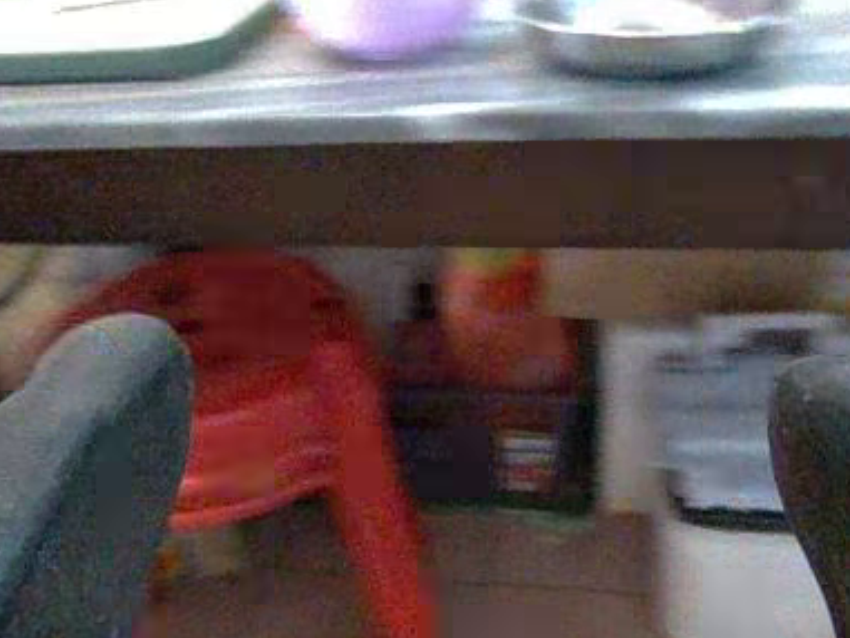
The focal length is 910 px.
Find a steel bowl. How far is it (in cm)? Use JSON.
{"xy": [668, 39], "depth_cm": 44.2}
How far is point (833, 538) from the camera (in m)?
0.09
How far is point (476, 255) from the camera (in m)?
1.09
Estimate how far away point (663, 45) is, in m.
0.45
